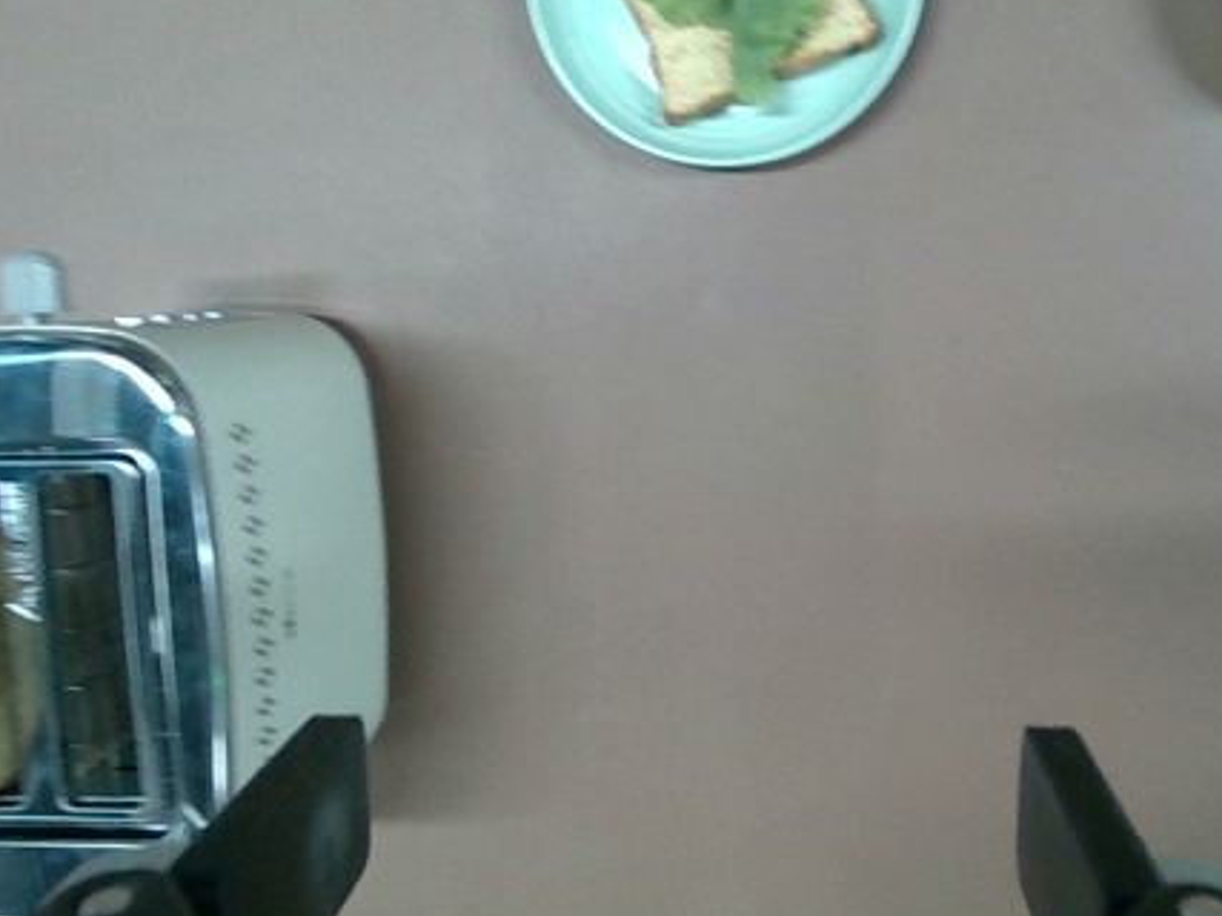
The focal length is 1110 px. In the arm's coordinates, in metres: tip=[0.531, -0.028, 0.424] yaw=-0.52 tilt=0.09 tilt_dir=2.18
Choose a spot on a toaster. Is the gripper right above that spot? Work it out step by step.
Toaster: pixel (173, 468)
Going straight down, the gripper lands at: (811, 442)
Gap right in the picture ≈ -0.243 m
Gap up in the picture ≈ 0.014 m (measured in the arm's xy plane; from this camera angle, the point appears below the landing spot)
Picture right, in the arm's axes = (cos(yaw), sin(yaw)) = (cos(-0.52), sin(-0.52)) = (0.868, -0.497)
Picture up, in the arm's axes = (-sin(yaw), cos(yaw)) = (0.497, 0.868)
Move = gap right × picture right + gap up × picture up = -0.243 × (0.868, -0.497) + 0.014 × (0.497, 0.868) = (-0.204, 0.133) m
Goal = tip + move = (0.531, -0.028) + (-0.204, 0.133) = (0.327, 0.105) m
Length of the move = √((-0.204)² + 0.133²) = 0.244 m
Lined up (within 0.02 m)? 0.244 ≥ 0.02, so no
